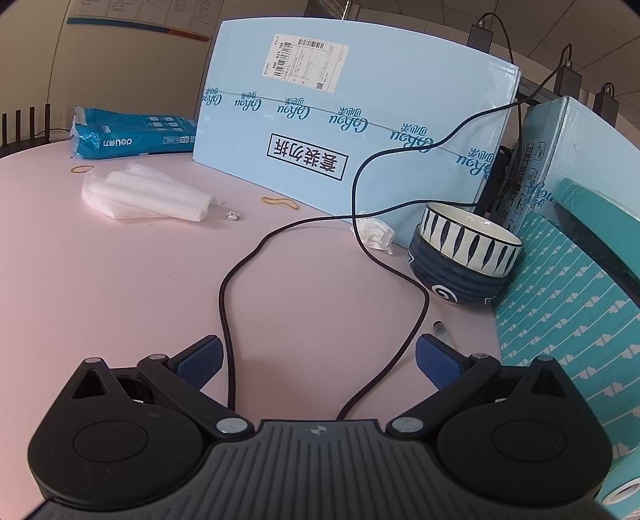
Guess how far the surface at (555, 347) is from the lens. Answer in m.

0.140

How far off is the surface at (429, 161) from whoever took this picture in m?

0.311

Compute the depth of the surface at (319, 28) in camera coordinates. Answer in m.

0.302

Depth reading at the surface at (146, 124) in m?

0.478

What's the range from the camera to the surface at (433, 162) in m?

0.309

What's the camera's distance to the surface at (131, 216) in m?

0.249

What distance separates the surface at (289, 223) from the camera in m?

0.335

